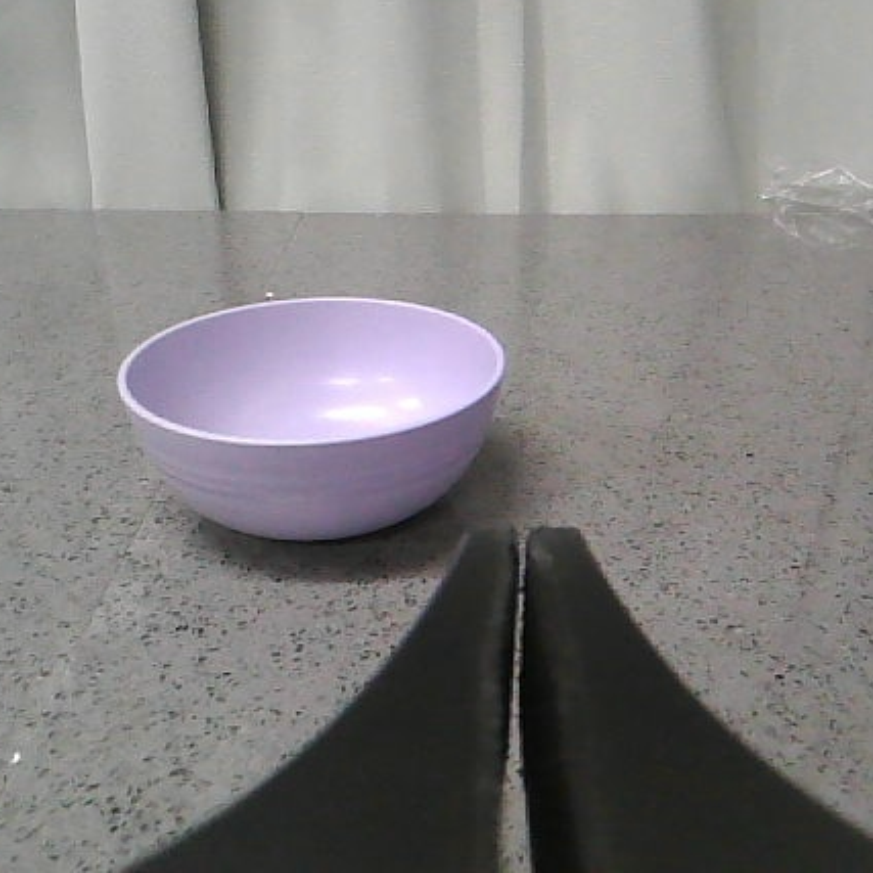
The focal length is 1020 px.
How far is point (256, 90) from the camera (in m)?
0.79
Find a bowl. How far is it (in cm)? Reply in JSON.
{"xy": [309, 418], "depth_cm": 41.1}
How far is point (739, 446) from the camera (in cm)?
43.7
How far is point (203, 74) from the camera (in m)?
0.76
